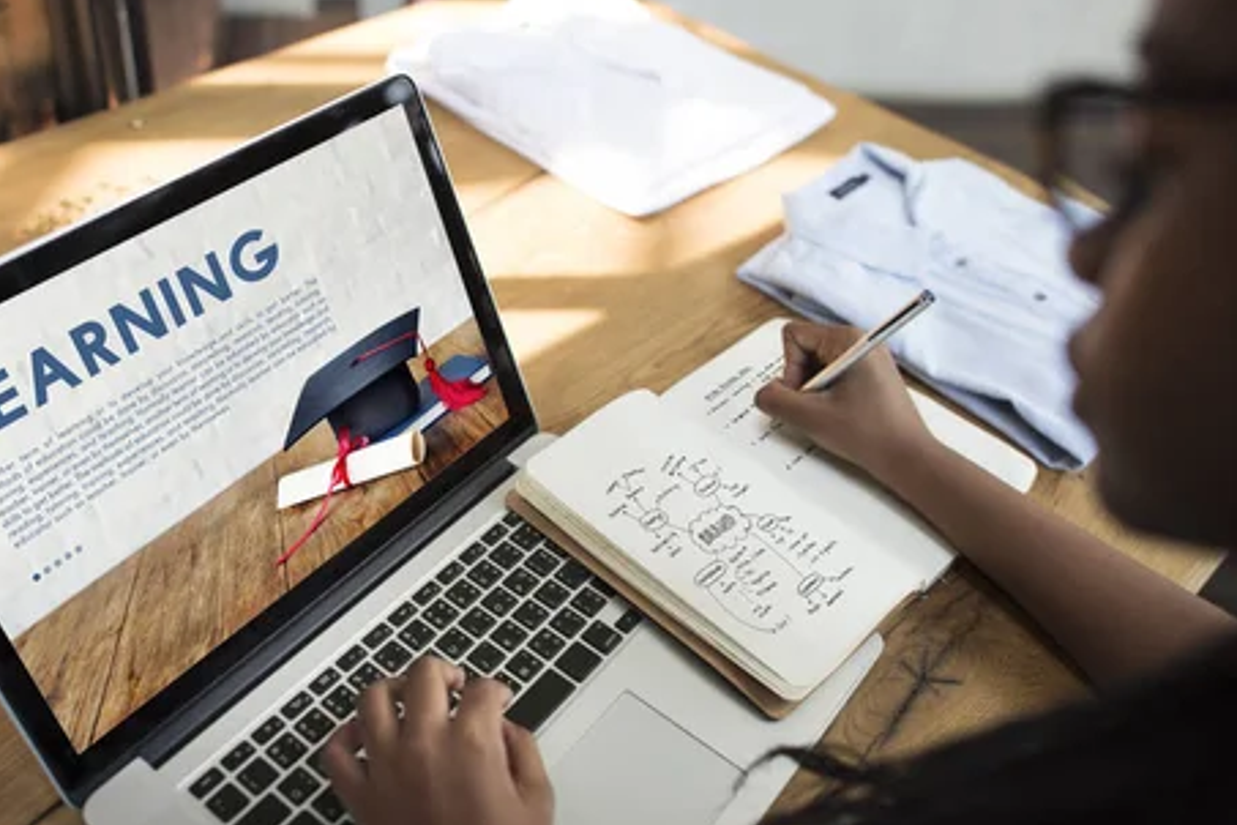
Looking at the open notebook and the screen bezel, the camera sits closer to the screen bezel.
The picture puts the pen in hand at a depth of 72.8 cm.
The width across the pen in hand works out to 0.9 cm.
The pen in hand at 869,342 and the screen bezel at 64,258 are 39.0 cm apart.
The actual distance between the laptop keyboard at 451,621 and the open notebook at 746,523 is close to 14.8 cm.
